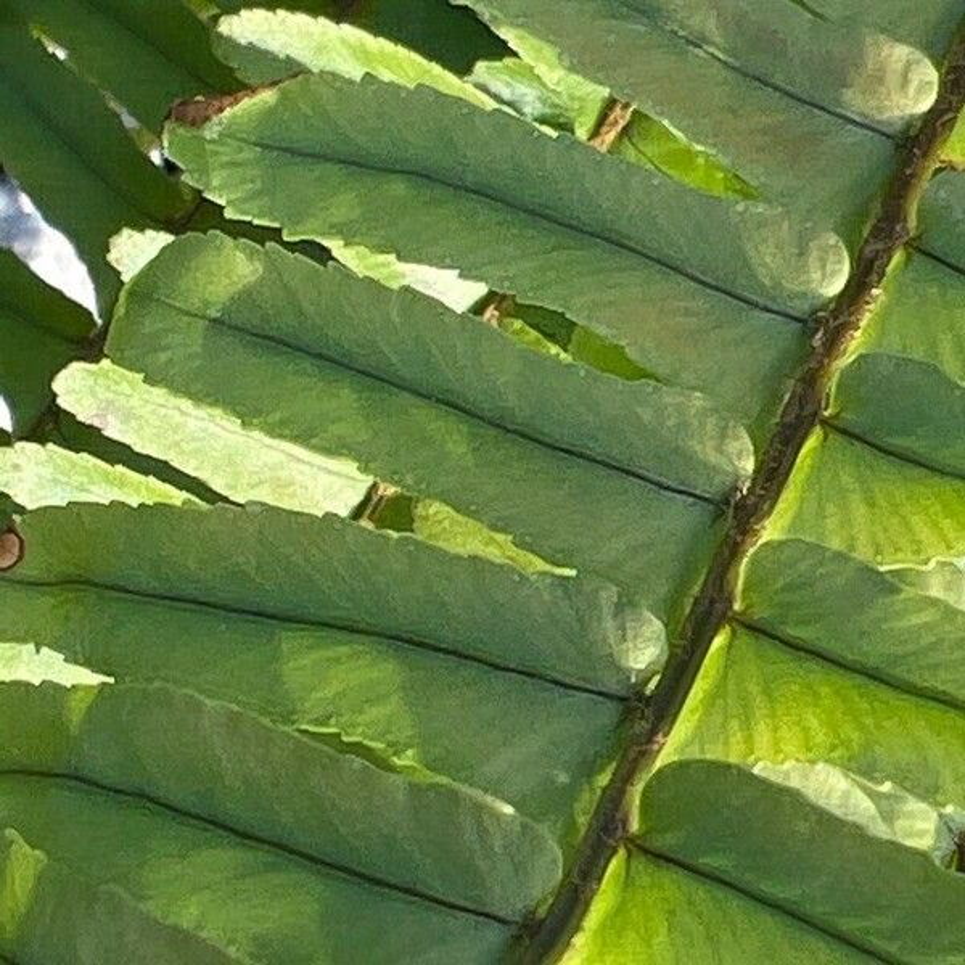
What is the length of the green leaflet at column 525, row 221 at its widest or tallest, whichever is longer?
40 millimeters
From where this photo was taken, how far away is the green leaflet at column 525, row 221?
164 millimeters
